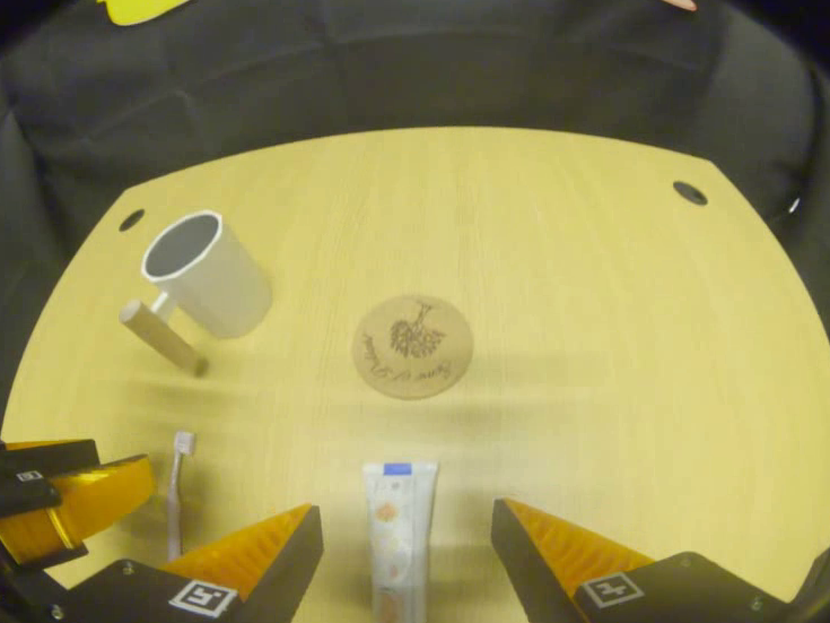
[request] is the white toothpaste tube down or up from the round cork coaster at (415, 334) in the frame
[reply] Down.
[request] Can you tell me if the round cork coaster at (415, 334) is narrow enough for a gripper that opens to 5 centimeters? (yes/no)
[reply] No.
